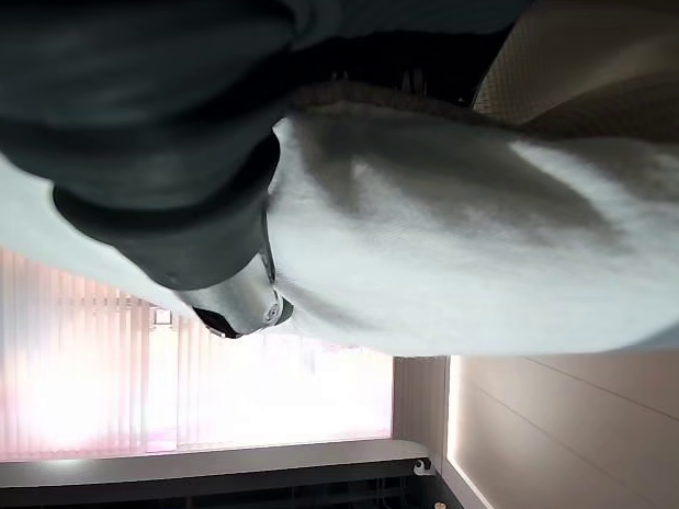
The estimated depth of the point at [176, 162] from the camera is 72 mm.
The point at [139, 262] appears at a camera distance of 100 mm.
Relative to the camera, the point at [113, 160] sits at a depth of 69 mm.
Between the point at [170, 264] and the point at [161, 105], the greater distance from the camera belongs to the point at [170, 264].
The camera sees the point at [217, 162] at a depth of 78 mm.
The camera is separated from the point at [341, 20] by 84 mm.
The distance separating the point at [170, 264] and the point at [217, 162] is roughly 40 mm.
